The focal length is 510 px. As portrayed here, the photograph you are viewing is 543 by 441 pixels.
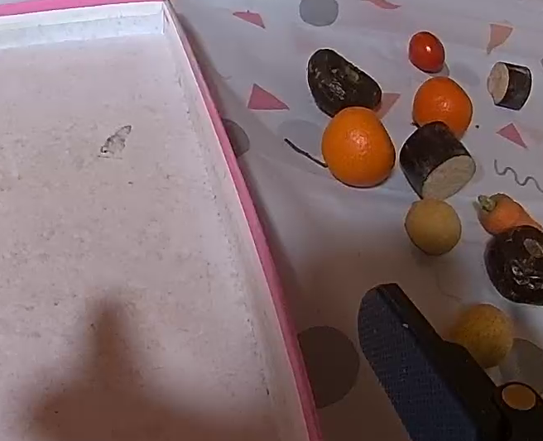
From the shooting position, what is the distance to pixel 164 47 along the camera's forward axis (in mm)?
306

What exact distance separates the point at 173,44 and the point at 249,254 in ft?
0.538

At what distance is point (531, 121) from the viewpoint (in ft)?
1.169

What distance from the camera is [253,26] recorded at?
13.91 inches

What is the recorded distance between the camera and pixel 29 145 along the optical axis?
0.767 feet

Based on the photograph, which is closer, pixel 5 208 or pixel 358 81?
pixel 5 208

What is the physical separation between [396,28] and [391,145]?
6.78 inches

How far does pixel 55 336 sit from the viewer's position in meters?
0.173

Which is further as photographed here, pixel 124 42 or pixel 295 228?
pixel 124 42

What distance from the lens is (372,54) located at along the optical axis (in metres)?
0.366

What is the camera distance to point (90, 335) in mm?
177

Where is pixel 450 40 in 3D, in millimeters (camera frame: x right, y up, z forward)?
(156, 140, 388)

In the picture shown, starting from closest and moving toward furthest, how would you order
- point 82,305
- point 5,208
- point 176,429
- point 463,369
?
point 463,369, point 176,429, point 82,305, point 5,208

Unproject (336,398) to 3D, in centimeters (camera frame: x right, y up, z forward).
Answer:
(2.7, -6.6, 18.2)

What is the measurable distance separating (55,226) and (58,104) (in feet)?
0.294

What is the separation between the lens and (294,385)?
0.151 m

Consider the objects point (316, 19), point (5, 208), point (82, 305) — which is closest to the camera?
point (82, 305)

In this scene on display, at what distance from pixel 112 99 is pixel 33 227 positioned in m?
0.098

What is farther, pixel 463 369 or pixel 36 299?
pixel 36 299

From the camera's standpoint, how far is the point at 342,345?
19.7 cm

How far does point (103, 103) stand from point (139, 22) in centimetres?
7.6

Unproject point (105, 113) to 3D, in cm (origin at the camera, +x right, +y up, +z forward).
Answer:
(-8.9, 5.7, 25.8)

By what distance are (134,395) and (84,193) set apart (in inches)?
3.92
